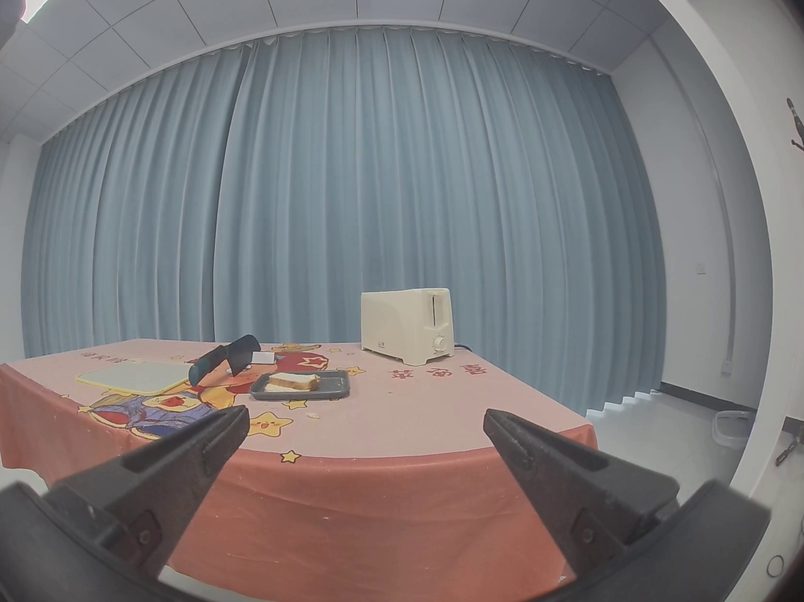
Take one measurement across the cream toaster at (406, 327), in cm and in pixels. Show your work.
Physical size ≈ 23.2 cm
Edges: (360, 331), (453, 324)
Size in pixels = √((453 - 360)² + (331 - 324)²) = 93 px
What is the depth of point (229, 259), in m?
1.259
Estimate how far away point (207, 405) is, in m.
0.303
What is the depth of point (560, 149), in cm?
123.1
